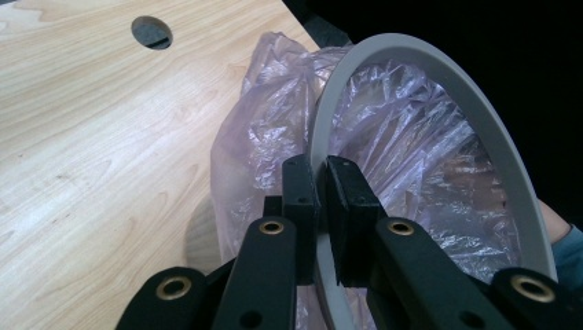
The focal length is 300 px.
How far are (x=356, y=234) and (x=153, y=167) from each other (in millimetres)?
310

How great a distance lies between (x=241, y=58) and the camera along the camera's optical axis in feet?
1.460

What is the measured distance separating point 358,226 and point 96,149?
323 mm

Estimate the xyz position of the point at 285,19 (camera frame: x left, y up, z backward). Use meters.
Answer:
(0.011, 0.254, -0.521)

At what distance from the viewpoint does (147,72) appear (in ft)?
1.191

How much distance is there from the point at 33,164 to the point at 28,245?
75 millimetres

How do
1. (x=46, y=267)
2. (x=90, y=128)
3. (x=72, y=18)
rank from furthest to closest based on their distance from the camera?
(x=72, y=18) → (x=90, y=128) → (x=46, y=267)

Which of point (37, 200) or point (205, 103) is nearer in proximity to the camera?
point (37, 200)

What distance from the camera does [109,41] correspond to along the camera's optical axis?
1.145 ft

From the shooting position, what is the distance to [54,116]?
11.78 inches

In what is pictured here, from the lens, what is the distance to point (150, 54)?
37.2 centimetres

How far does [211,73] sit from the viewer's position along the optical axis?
0.410 meters

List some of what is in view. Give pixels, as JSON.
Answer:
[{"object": "grey ring", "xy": [425, 68]}]

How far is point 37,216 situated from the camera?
27.0 centimetres

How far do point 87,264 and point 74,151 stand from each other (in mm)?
112

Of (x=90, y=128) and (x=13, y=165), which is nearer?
(x=13, y=165)

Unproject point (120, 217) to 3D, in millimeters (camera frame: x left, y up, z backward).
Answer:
(176, -54, -304)

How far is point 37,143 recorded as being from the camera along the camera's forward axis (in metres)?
0.285
